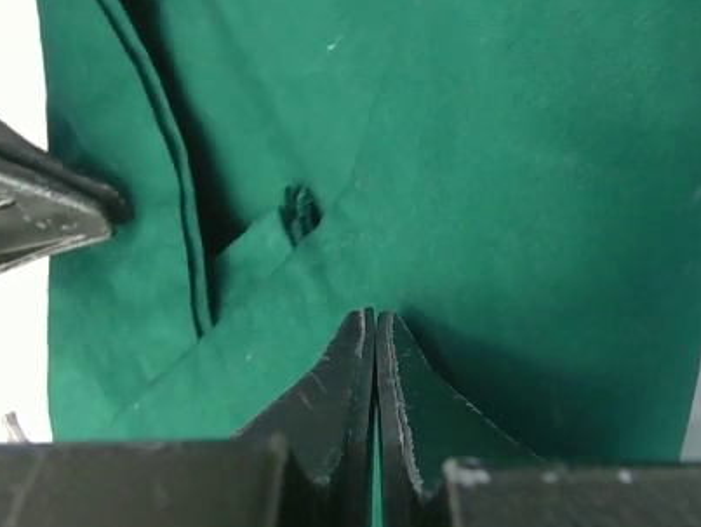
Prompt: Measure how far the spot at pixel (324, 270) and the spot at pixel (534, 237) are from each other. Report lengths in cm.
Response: about 7.2 centimetres

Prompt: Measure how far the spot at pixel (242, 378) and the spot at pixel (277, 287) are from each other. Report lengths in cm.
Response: about 3.3 centimetres

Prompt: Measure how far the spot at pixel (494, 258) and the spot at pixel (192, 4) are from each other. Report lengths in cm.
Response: about 13.1 centimetres

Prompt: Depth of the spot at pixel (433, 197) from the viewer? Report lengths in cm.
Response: about 14.6 centimetres

